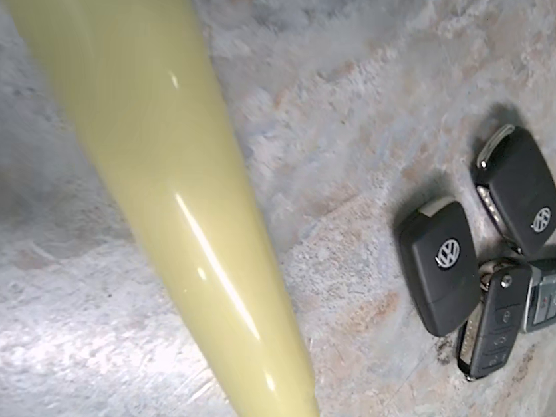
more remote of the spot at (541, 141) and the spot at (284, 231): the spot at (541, 141)
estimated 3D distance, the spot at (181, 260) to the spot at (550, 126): 19 cm
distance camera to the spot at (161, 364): 16 cm
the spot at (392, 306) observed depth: 20 cm
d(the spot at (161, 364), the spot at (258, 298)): 5 cm
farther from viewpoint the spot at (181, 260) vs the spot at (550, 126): the spot at (550, 126)
